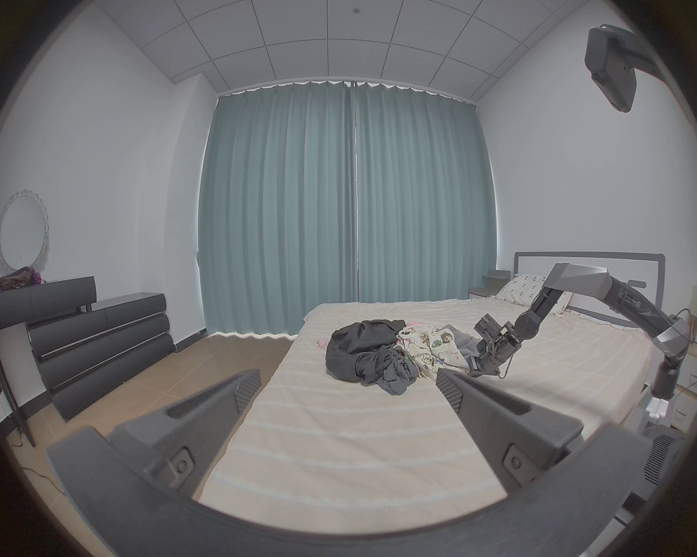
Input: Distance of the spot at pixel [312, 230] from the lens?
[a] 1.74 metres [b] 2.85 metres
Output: a
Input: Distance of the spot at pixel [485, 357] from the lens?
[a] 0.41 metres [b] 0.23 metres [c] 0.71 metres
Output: a
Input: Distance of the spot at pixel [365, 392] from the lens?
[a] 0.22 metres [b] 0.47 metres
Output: b
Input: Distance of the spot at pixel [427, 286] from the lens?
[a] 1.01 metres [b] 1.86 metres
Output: b
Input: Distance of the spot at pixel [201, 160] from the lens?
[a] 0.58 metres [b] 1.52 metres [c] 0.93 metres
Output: b
